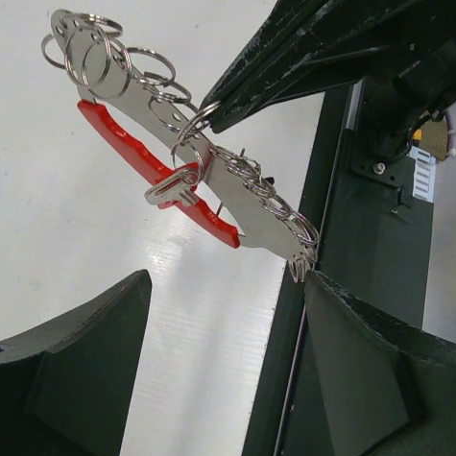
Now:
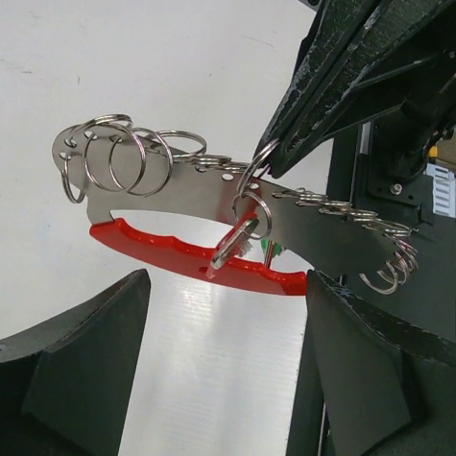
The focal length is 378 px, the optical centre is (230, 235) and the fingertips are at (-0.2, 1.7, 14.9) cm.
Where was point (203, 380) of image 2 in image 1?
[168, 350]
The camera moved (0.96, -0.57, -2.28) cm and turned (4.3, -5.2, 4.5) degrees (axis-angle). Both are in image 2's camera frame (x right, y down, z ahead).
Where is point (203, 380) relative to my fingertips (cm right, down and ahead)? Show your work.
In image 1: (168, 350)
Lens distortion: small
Without the rotation = (168, 350) rotated by (-4.3, 5.2, -4.5) degrees = (212, 384)
Shift in x = 212 - 203 = 9 px, too small to triangulate
Depth: about 37.2 cm
Right of the camera = (x - centre x) * depth / focal length = (203 - 230) * 37.2 / 378 = -2.7 cm
Down from the camera = (y - centre y) * depth / focal length = (380 - 235) * 37.2 / 378 = 14.3 cm
From the fingertips = (right, down, depth) - fingertips = (-2.7, 14.3, 37.2) - (-0.2, 1.7, 14.9) = (-2.5, 12.6, 22.3) cm
Between the fingers? no
